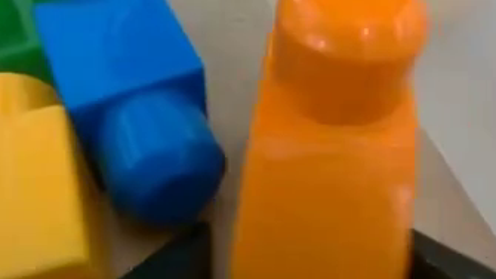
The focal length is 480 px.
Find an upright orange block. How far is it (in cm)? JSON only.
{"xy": [330, 172], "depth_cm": 8.7}
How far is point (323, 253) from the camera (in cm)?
8.5
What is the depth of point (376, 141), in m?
0.088
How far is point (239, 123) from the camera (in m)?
0.143
